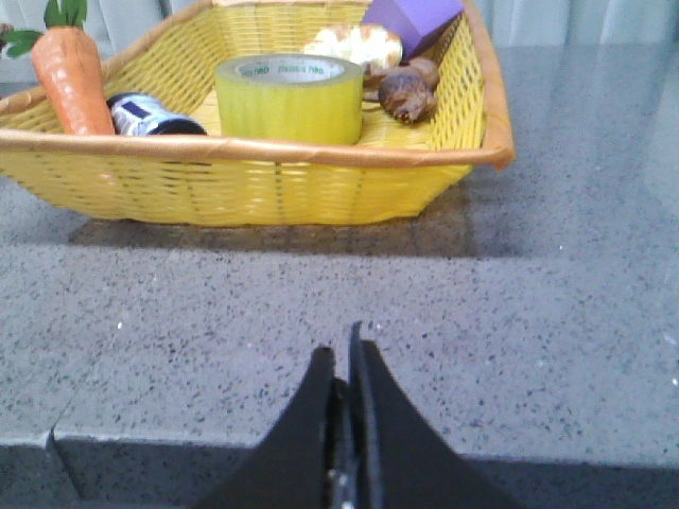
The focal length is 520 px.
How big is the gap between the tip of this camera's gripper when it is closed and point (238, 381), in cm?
9.9

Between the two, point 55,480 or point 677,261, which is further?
point 677,261

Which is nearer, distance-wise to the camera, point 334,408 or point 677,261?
point 334,408

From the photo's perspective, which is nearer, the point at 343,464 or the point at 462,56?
the point at 343,464

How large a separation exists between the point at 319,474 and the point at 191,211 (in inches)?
9.19

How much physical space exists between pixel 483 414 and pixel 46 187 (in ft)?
0.809

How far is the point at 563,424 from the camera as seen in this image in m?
0.181

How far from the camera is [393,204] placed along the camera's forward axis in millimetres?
270

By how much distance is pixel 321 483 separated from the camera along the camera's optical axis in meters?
0.067

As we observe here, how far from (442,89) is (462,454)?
0.331 m

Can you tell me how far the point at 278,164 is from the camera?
246 millimetres

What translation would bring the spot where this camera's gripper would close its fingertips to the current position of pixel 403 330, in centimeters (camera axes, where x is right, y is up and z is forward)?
(2.6, -0.6, 10.9)

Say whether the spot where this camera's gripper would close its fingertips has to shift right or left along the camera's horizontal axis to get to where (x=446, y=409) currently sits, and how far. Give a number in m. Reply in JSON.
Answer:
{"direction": "right", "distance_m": 0.037}

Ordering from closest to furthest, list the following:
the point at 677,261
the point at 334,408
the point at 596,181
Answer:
the point at 334,408 → the point at 677,261 → the point at 596,181

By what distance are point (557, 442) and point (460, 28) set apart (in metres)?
0.391

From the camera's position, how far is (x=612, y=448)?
17.3cm

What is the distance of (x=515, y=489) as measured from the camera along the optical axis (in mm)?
177

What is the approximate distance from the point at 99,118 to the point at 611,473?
0.303m

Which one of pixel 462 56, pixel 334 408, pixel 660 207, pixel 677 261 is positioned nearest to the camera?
pixel 334 408

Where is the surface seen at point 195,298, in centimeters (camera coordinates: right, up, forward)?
(-6.7, -2.7, 25.0)

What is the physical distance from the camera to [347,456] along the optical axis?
102mm

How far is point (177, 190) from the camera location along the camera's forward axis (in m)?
0.269

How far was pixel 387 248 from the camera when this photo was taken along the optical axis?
0.921ft

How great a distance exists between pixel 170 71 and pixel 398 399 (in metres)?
0.453

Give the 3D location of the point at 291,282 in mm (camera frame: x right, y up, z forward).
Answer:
(-22, -20, 258)

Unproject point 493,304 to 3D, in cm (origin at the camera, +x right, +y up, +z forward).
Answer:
(7.1, -2.8, 23.7)

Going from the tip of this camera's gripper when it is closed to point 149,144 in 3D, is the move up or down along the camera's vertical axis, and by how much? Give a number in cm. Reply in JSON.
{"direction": "up", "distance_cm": 7.7}
